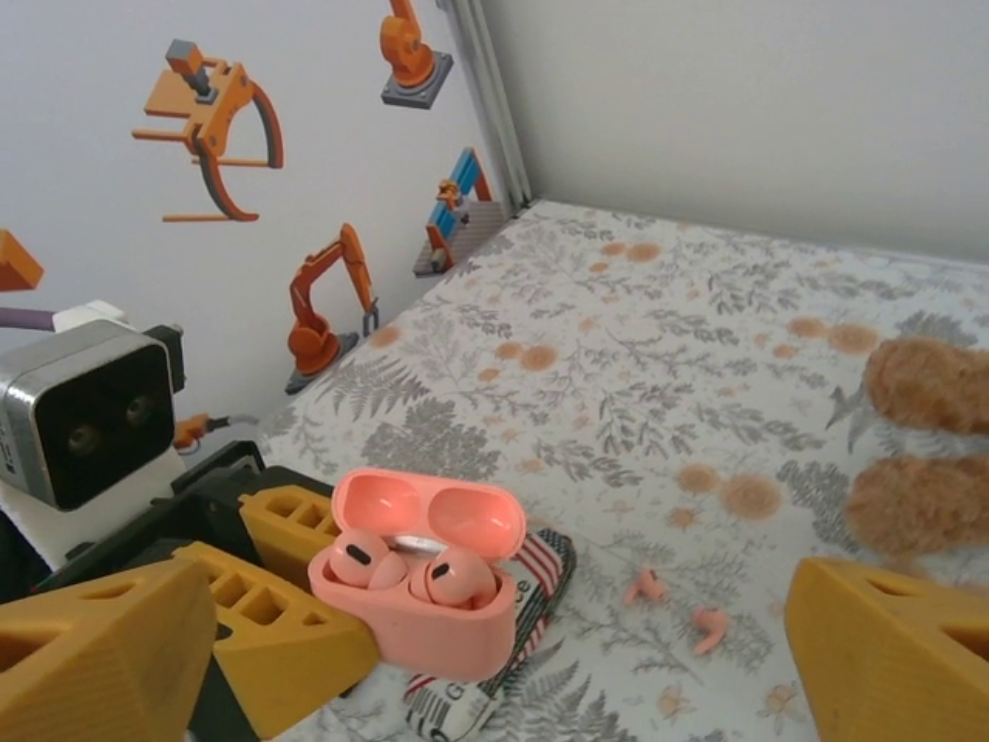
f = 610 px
Relative to the camera, what is the 3D location of the flag-patterned sock? Give three values in cm along the axes x right, y down, z forward.
Answer:
-2.9, 21.2, 37.6
What would the camera-frame (x right, y down, z forward) coordinates of the earbud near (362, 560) be, in cm, if you shifted the origin to the gripper's fingertips?
Answer:
-3.7, 1.8, 7.2
